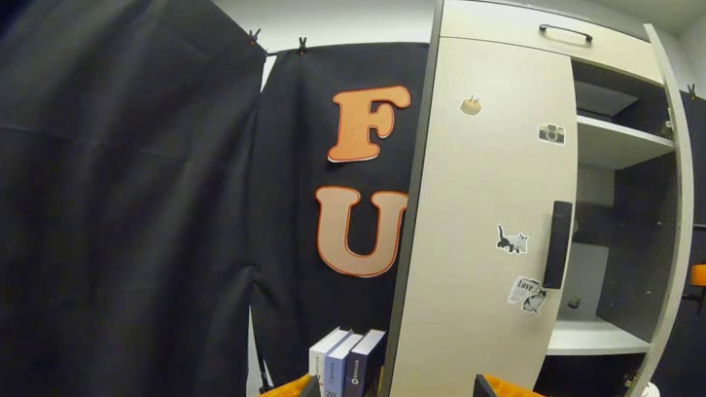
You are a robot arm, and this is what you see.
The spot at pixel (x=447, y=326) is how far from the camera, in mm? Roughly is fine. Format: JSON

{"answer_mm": 436}

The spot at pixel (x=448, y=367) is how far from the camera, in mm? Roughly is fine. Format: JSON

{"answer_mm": 426}

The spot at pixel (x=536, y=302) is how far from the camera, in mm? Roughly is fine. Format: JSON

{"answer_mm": 401}

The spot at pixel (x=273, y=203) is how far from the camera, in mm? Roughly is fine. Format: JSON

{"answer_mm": 1066}

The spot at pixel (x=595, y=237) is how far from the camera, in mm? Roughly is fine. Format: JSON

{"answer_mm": 627}

